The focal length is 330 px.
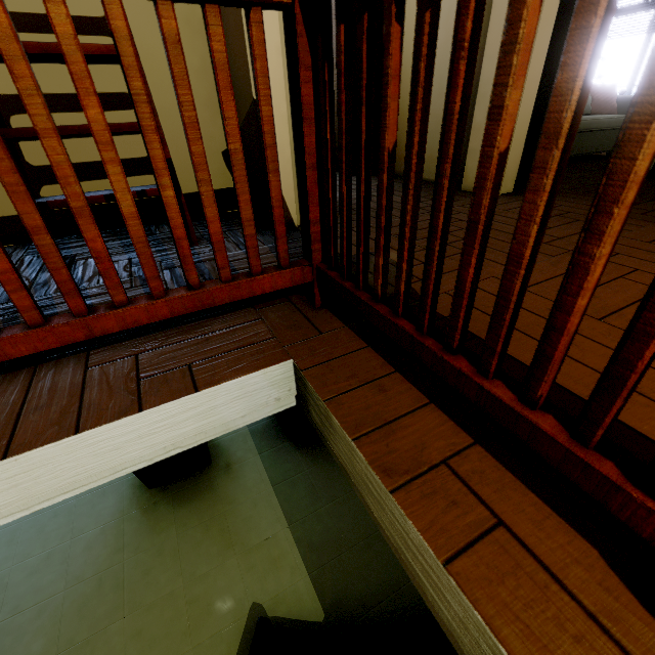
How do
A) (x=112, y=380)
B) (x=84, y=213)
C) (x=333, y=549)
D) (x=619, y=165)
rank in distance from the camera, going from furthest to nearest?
1. (x=333, y=549)
2. (x=112, y=380)
3. (x=84, y=213)
4. (x=619, y=165)

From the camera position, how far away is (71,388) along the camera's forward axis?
94cm

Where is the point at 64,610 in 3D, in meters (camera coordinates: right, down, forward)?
(-2.36, 2.54, 2.94)

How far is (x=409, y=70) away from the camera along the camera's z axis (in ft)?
10.7

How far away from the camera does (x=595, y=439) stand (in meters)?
0.50

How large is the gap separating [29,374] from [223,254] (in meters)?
0.70

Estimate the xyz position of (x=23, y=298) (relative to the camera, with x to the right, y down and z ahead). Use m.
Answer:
(-0.79, -0.08, 0.85)

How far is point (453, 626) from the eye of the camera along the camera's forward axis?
1.86 feet

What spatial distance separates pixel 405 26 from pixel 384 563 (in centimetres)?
517

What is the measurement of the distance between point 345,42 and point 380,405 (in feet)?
2.82

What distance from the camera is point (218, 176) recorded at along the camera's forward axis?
2.52m

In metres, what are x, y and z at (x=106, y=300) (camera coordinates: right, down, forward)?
(-0.95, -0.12, 1.41)

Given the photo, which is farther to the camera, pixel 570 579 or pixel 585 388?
pixel 585 388

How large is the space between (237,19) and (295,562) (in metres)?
4.15

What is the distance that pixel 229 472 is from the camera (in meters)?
4.03

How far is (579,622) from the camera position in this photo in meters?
0.47

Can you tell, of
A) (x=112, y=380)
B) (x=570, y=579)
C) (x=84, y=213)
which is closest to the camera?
(x=570, y=579)

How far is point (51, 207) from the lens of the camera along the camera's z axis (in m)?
1.59

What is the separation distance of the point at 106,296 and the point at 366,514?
3.32 m

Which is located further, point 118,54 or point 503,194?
point 503,194

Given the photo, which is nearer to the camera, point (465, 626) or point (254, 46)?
point (465, 626)

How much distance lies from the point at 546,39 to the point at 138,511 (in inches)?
221

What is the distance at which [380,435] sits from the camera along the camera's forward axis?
2.50ft
